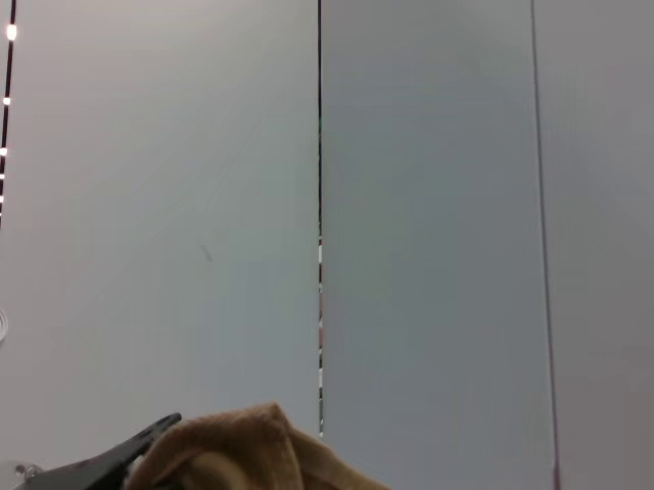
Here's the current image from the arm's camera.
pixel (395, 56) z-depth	725 millimetres
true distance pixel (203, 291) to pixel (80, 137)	234 millimetres
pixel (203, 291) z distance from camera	783 millimetres
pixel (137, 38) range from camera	777 millimetres
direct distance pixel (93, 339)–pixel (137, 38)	373 millimetres
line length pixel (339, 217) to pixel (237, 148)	165 millimetres
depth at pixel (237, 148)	825 millimetres
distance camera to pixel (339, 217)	819 millimetres
